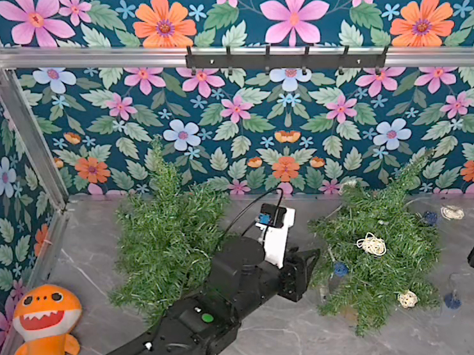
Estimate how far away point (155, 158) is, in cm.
116.8
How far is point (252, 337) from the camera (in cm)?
97.9
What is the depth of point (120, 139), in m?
1.125
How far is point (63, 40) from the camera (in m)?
0.935
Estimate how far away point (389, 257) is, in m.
0.797
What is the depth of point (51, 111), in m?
1.065
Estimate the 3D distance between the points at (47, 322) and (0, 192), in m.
0.326
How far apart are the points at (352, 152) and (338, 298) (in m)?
0.432
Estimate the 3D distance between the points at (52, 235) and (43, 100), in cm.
35.1
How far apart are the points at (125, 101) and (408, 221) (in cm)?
67.6
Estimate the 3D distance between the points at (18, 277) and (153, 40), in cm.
61.5
